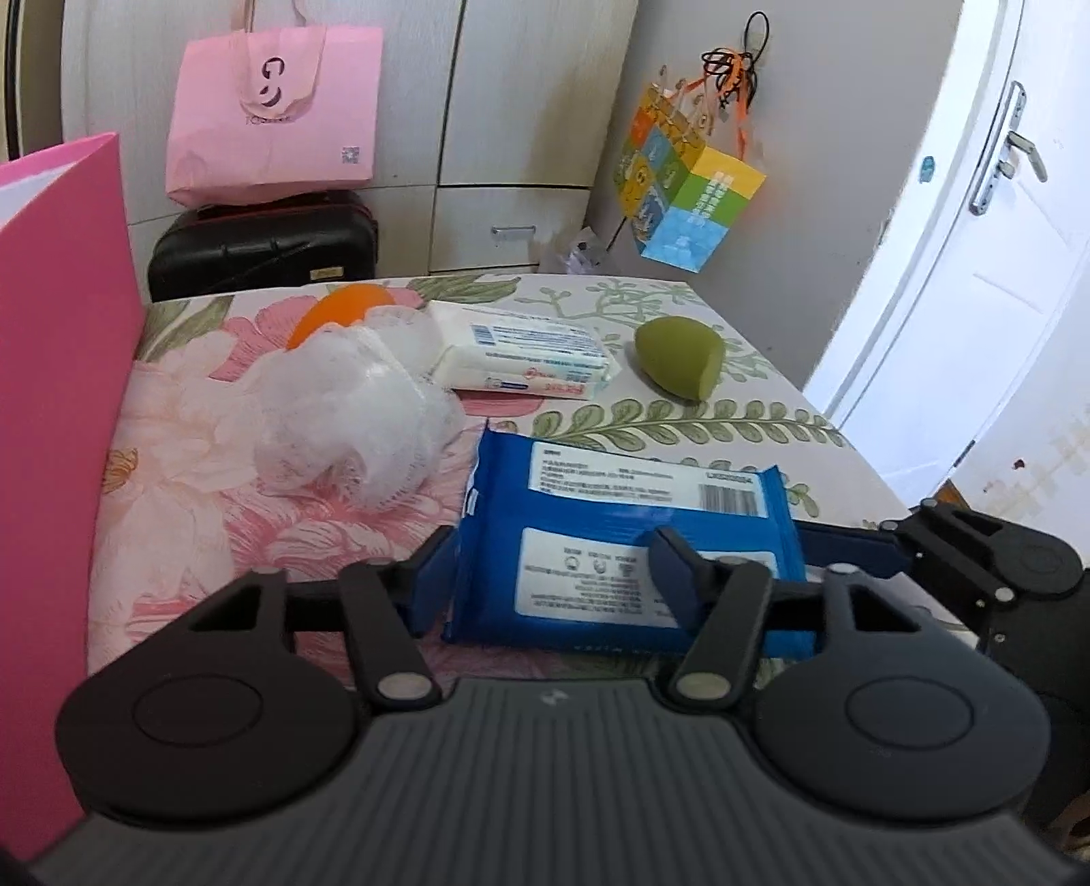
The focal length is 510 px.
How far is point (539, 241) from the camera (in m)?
1.065
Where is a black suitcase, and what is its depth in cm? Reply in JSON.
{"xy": [266, 246], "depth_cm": 58.8}
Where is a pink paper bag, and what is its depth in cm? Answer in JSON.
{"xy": [273, 110], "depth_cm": 53.7}
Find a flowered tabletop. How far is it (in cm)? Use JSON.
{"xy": [205, 546], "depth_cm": 14.1}
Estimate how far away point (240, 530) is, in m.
0.150
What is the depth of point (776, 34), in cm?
52.6
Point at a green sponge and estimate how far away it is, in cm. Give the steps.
Pixel: (682, 357)
Edge pixels: (634, 338), (720, 372)
Apparent size = sqrt((720 - 634)^2 + (372 - 338)^2) = 92 px
Actual size: about 4.8 cm
Depth = focal length * actual size / apparent size = 510 * 4.8 / 92 = 26.6 cm
